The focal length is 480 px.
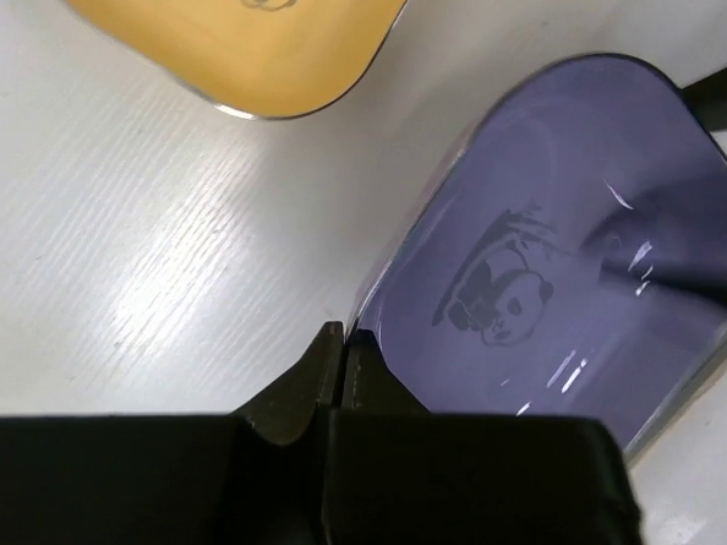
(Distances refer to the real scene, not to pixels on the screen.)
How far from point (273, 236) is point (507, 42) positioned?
15.3cm

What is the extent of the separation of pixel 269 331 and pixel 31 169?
0.441 ft

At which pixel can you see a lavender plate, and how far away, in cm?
(564, 266), 20.7 cm

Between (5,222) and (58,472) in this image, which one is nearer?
(58,472)

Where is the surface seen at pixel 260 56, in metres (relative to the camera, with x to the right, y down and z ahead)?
(-0.048, -0.099, 0.223)

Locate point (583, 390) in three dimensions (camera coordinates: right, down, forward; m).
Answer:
(0.103, 0.055, 0.221)

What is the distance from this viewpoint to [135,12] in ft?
0.68

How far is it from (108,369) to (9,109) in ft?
0.42

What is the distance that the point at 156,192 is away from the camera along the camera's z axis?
0.23 metres

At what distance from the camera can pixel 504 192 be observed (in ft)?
0.62

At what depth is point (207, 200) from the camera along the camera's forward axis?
23.7cm

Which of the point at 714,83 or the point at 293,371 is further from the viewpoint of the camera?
the point at 714,83

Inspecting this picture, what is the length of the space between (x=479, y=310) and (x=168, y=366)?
6.45 inches

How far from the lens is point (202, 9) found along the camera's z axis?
216 mm

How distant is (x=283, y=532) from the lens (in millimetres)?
60

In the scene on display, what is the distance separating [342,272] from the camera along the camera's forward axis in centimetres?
25.7

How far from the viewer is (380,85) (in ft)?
0.78

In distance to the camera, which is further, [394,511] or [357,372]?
[357,372]
